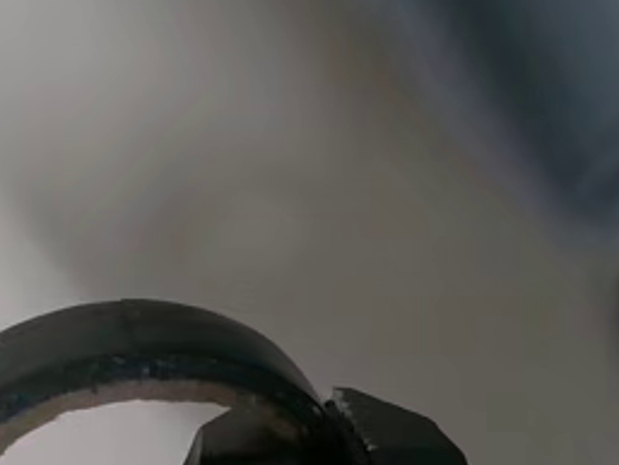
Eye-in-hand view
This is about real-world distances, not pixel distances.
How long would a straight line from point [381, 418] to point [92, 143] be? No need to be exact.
Around 9 centimeters.
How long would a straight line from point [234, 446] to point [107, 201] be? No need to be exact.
Around 8 centimeters.
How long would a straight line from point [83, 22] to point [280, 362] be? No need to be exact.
Around 9 centimeters.
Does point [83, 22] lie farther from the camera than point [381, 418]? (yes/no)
Yes.
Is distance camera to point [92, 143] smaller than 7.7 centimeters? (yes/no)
No.
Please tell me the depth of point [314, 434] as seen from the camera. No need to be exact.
Around 8 centimeters.
